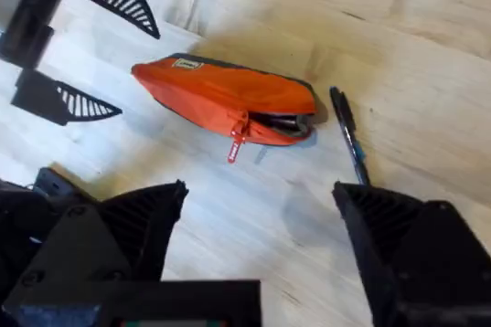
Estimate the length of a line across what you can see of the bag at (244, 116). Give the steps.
Physical size ≈ 20.7 cm
Opposite edges: (150, 93), (311, 132)
Apparent size = √((311 − 150)² + (132 − 93)²) = 166 px
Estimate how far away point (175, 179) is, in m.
0.478
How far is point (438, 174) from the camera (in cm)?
36.4
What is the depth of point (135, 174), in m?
0.501
